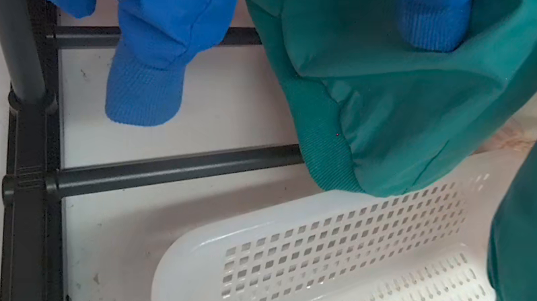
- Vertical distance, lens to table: 368 mm
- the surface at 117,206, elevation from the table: 0 mm
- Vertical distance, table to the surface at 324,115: 143 mm
